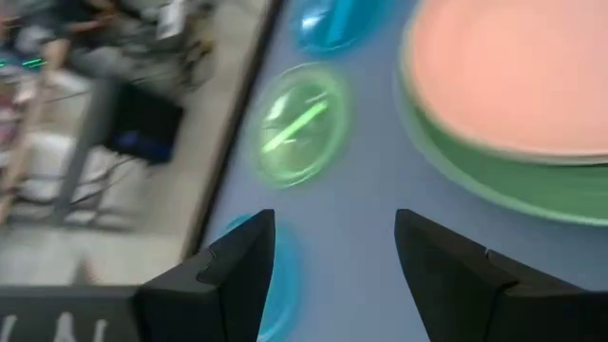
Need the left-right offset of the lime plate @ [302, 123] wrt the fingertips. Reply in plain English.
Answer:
The TCP must translate sideways to align with the lime plate @ [302, 123], by 1.6 centimetres to the left.
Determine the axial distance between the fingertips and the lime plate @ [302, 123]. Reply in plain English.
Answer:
Along where the gripper points, the separation between its tips and the lime plate @ [302, 123] is 28.7 centimetres.
